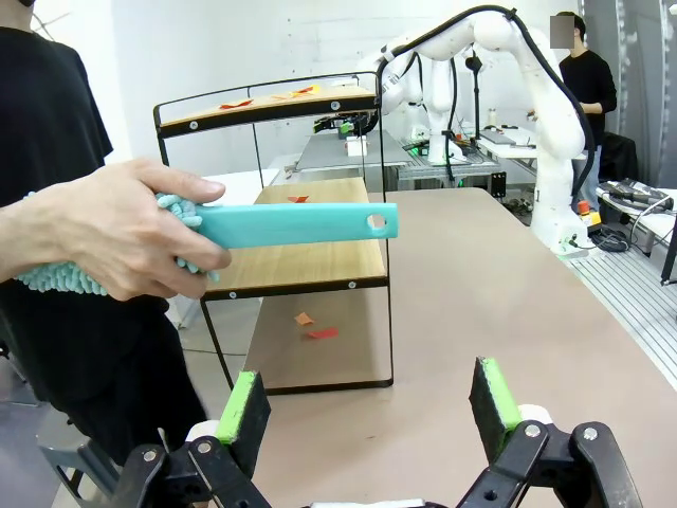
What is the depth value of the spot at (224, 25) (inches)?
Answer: about 102.0 inches
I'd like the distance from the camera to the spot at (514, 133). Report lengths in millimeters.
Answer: about 2622 millimeters
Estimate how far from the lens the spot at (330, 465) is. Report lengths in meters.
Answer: about 0.364 meters
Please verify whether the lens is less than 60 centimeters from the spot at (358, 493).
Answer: yes
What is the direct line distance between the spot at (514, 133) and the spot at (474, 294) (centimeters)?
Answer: about 249.1 centimeters
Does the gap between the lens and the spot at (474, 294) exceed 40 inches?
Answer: no
